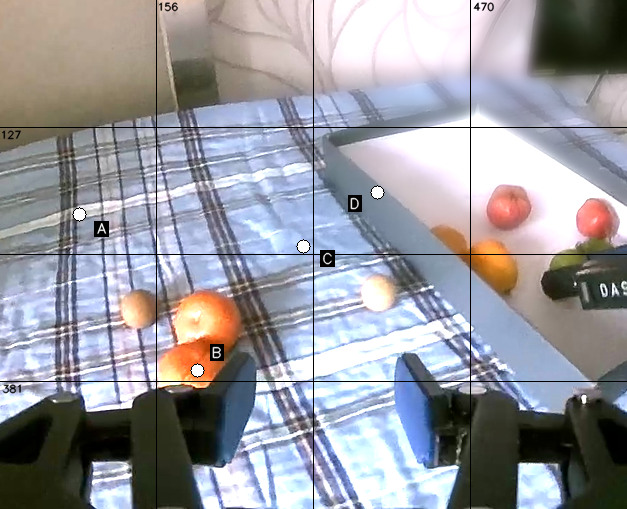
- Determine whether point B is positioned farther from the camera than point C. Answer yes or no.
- No
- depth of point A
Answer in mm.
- Approximately 427 millimetres
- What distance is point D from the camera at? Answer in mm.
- Approximately 370 millimetres
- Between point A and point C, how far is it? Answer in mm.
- Approximately 205 millimetres
